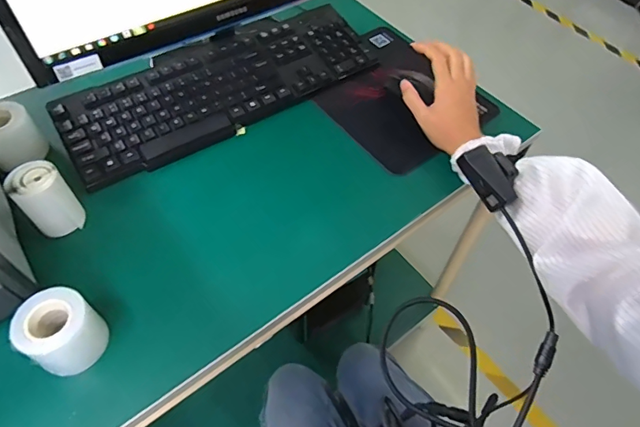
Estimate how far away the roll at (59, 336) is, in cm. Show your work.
Edge pixels: (26, 299), (92, 365)
Real size ≈ 8.6 cm
Size in the image = √((92 − 26)² + (365 − 299)²) = 93 px
Focal length ≈ 460 px
Depth = focal length × real size ÷ size in the image = 460 × 8.6 ÷ 93 = 42.5 cm
